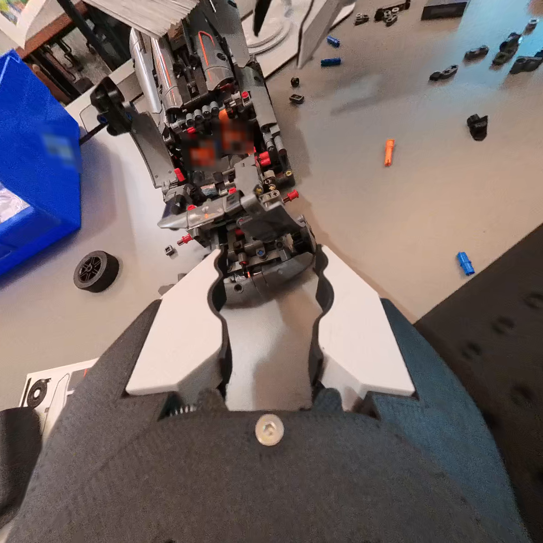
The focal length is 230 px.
Query: Which has the lower depth value, point [159, 277] or point [203, 188]?
Result: Point [203, 188]
Query: How far is point [279, 110] from me, looking through this camera in centimetres?
Result: 26.8 centimetres
Query: Has point [20, 338] got more than 20 centimetres of space between it and the camera?
Result: Yes
Query: Please report the distance between the lens and point [503, 329]. [centimetres]
Result: 11.8 centimetres
